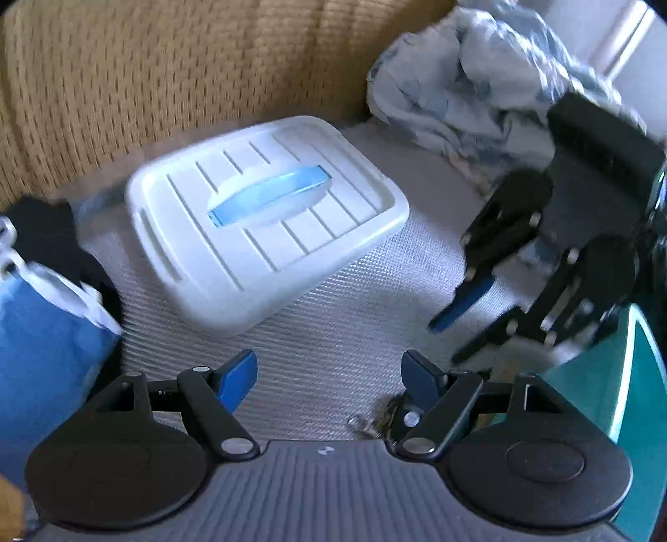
how far between the spot at (362, 327) and the spot at (593, 217)
(in inches) Just the number.
8.0

Please tell me the depth of the spot at (367, 246) as seen from the camera. (in inches) Just the number.
11.5

I'm wondering how far the spot at (367, 246) is from the spot at (326, 57). (in inches) Just the number.
10.1

Could you work out the distance between the spot at (485, 274) and the spot at (481, 234) (inches)? Just the number.
1.2

closer one? the spot at (362, 327) / the spot at (485, 274)
spot at (485, 274)

Please tell me the depth of the spot at (481, 234) as seen from the camera. (in inches) Just the number.
8.0

Tell me how far into the scene the spot at (326, 57) sits, measured from the camera. (in inches) Just the number.
12.7

is the spot at (593, 217) nearer to camera compared to the spot at (432, 227)
(Y/N)
Y

